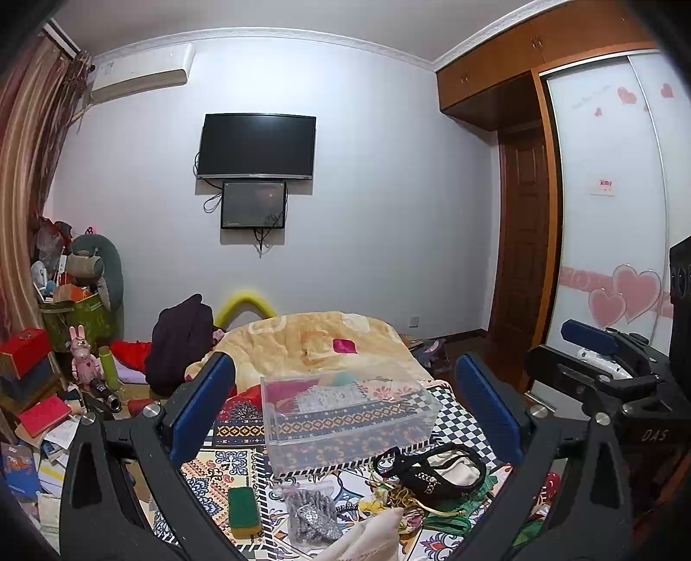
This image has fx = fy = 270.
[INFO] distance from camera to pixel x=222, y=378 (m): 0.10
[INFO] farthest of pixel x=213, y=487 and pixel x=543, y=234: pixel x=543, y=234
[INFO] pixel x=363, y=232 range from camera (m): 1.82
[INFO] pixel x=422, y=83 depth from viewpoint (m): 1.75
